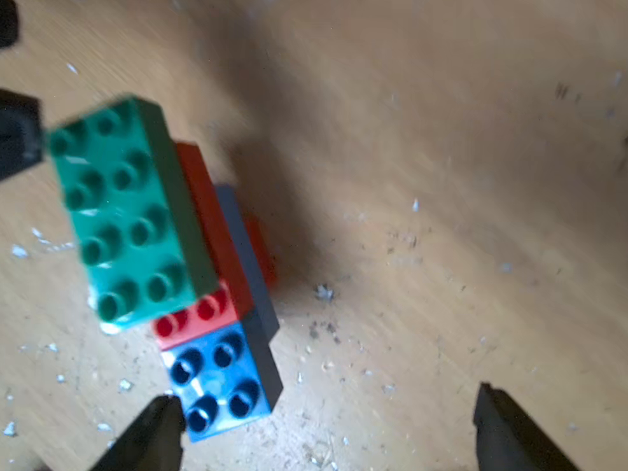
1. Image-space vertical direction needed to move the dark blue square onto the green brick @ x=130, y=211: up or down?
up
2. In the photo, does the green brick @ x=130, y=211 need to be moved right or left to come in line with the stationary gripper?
right
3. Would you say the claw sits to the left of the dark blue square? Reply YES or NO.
NO
